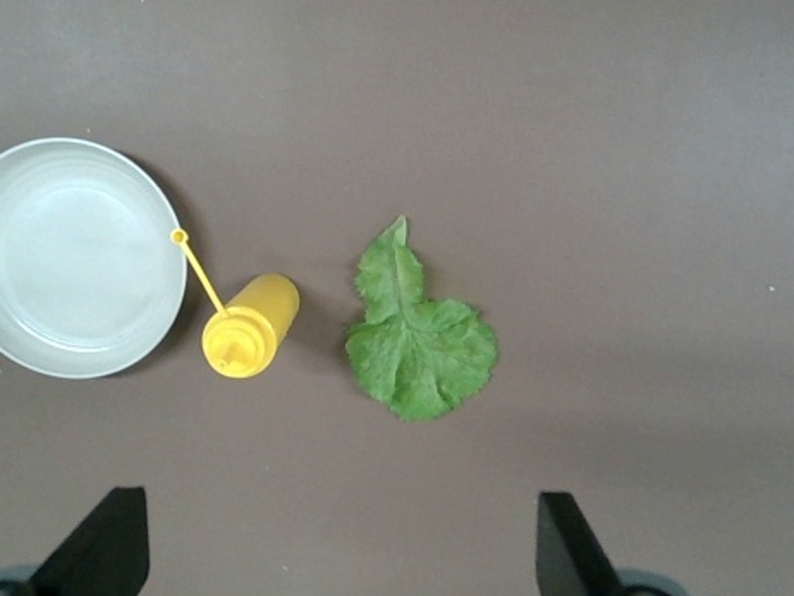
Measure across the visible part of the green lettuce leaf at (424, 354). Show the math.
Physical span ≈ 13.9 cm
Opposite edges: (359, 271), (462, 402)
Span in the image = √((462 − 359)² + (402 − 271)²) = 167 px
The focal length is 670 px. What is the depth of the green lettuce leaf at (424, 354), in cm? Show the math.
Depth = focal length × physical span ÷ span in the image = 670 × 13.9 ÷ 167 = 55.8 cm
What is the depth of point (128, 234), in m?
0.547
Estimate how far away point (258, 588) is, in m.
0.592
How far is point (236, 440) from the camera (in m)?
0.574
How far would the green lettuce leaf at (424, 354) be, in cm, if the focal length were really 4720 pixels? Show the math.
Depth = focal length × physical span ÷ span in the image = 4720 × 13.9 ÷ 167 = 392.9 cm
